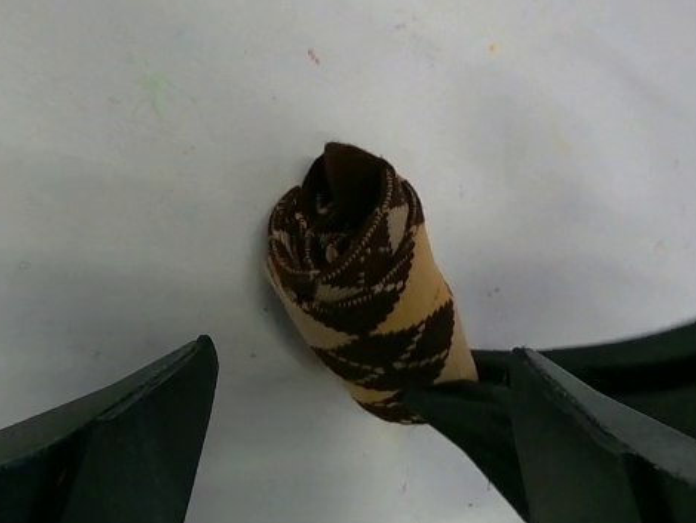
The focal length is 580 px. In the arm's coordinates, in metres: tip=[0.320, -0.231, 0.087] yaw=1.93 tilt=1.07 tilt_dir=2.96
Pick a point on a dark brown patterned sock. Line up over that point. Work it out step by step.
Dark brown patterned sock: at (362, 288)
Spot straight below the gripper: (224, 332)
Offset right in the image ≈ 0.016 m
Offset up in the image ≈ 0.017 m
Image right, in the arm's axes = (cos(yaw), sin(yaw)) = (cos(1.93), sin(1.93)) = (-0.352, 0.936)
Image up, in the arm's axes = (-sin(yaw), cos(yaw)) = (-0.936, -0.352)
Move = offset right × image right + offset up × image up = 0.016 × (-0.352, 0.936) + 0.017 × (-0.936, -0.352) = (-0.022, 0.009) m
Goal = tip + move = (0.320, -0.231) + (-0.022, 0.009) = (0.298, -0.222) m
Distance to move = √((-0.022)² + 0.009²) = 0.024 m
Lined up to begin with (within 0.02 m)? 0.024 ≥ 0.02, so no
